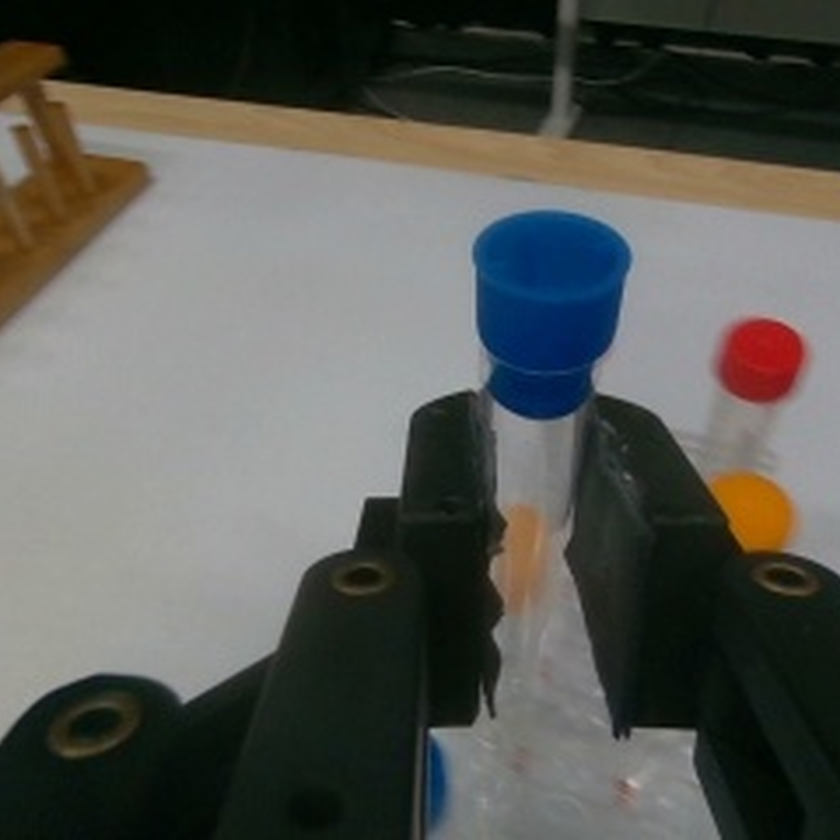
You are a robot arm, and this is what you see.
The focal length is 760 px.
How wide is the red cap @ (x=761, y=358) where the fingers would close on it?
approximately 2.0cm
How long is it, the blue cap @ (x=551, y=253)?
approximately 2.1cm
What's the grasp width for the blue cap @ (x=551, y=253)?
approximately 1.3cm
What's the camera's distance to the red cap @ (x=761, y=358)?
approximately 18.6cm
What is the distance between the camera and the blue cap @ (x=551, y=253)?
approximately 7.3cm
